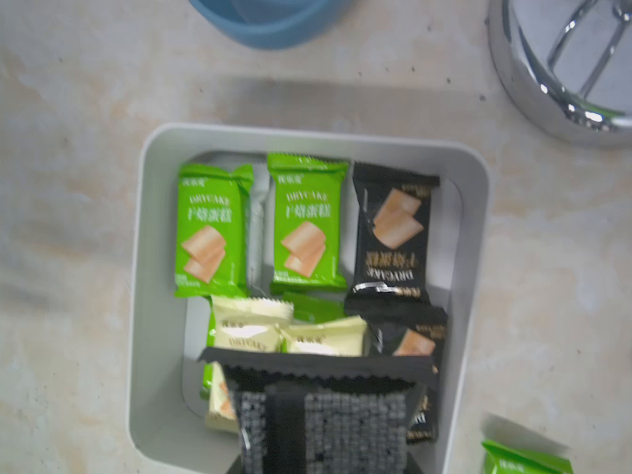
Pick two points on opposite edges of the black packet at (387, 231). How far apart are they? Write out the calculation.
Physical size ≈ 4.2 cm
Opposite edges: (357, 230), (428, 234)
Apparent size = sqrt((428 - 357)^2 + (234 - 230)^2) = 71 px
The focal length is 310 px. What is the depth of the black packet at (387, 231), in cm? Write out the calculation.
Depth = focal length * physical size / apparent size = 310 * 4.2 / 71 = 18.3 cm
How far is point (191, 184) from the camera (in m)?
0.194
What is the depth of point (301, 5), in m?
0.205
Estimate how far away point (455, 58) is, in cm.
19.4
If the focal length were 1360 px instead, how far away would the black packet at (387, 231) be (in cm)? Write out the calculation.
Depth = focal length * physical size / apparent size = 1360 * 4.2 / 71 = 80.5 cm
